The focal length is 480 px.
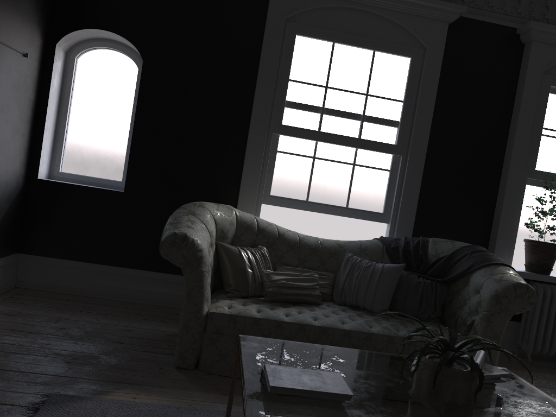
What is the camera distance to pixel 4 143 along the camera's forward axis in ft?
13.5

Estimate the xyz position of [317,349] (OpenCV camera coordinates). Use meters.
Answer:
(0.20, 0.65, 2.36)

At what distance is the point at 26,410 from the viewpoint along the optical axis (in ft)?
8.01

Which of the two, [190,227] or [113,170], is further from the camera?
[113,170]

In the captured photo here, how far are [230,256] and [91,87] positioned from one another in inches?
101

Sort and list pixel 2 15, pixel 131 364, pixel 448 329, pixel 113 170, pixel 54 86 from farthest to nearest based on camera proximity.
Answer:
pixel 113 170
pixel 54 86
pixel 2 15
pixel 131 364
pixel 448 329

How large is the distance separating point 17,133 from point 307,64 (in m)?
2.80

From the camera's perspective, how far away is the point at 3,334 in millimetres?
3427

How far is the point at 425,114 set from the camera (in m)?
4.96

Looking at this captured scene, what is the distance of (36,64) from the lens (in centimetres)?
450

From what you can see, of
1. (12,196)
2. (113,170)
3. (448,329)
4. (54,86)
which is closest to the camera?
(448,329)

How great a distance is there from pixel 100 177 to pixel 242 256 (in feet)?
7.01

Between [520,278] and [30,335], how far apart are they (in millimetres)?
3682

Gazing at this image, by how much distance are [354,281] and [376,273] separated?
0.64 ft

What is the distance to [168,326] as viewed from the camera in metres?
4.24

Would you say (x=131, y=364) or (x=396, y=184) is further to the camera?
(x=396, y=184)

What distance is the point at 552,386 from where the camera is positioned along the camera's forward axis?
4269 millimetres

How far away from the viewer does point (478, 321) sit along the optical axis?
363cm

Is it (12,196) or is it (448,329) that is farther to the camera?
(12,196)

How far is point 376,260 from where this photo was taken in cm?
440

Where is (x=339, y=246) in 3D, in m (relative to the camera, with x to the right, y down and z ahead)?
(0.57, 0.26, 4.47)

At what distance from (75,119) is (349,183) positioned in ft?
9.67

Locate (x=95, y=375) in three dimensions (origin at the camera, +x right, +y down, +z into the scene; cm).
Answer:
(-113, 98, 300)
